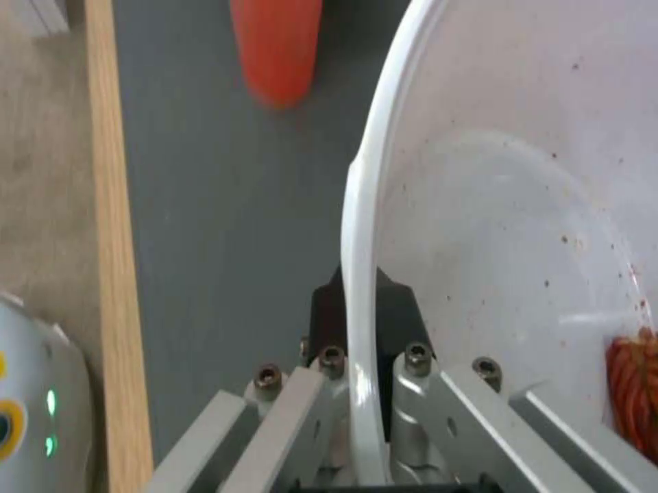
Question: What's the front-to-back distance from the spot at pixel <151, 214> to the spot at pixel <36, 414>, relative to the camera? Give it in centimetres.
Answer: ~38.3 cm

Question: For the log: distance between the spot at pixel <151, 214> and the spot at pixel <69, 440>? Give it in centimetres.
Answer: ~68.1 cm

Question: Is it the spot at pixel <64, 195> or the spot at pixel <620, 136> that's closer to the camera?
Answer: the spot at pixel <620, 136>

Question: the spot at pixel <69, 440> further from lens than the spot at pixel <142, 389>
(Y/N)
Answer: Y

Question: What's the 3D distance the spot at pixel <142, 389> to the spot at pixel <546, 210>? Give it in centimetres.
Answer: ~24.5 cm

